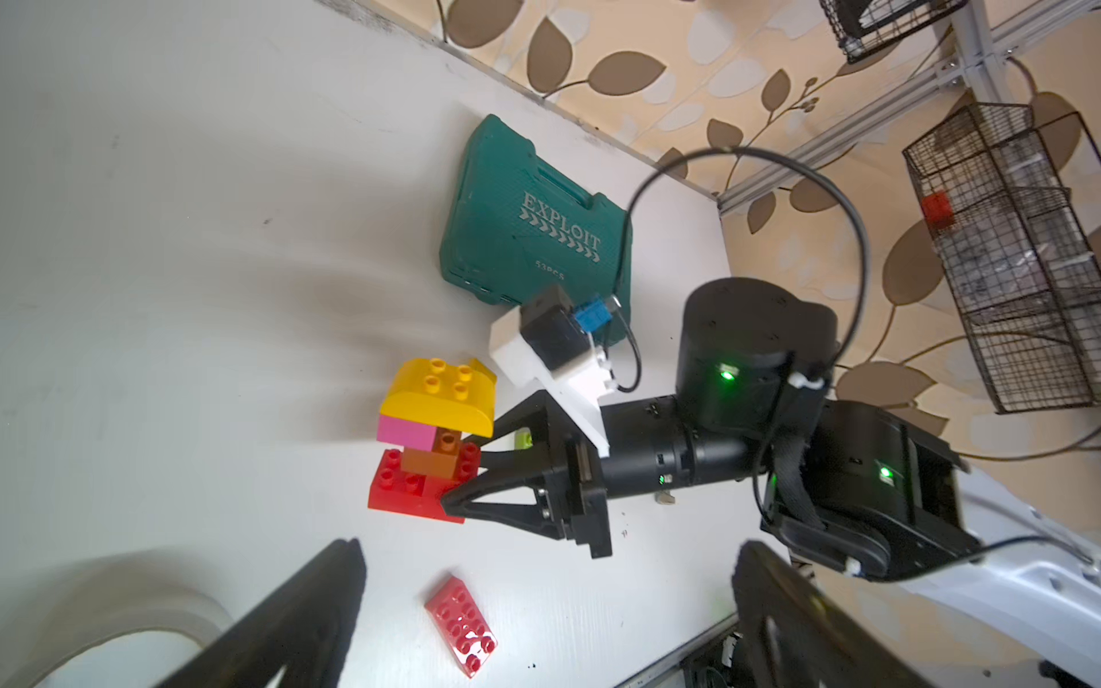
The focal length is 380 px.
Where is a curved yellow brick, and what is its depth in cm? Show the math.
Location: (441, 395)
Opposite edges: (392, 383), (493, 404)
Apparent span = √((493 − 392)² + (404 − 383)²) = 103 px
Real span ≈ 6.2 cm
Depth = focal length × real span / apparent span = 380 × 6.2 / 103 = 22.9 cm
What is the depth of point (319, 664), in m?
0.08
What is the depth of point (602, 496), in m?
0.23
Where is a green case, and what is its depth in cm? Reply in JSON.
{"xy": [533, 233], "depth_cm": 42.6}
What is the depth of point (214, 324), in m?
0.28
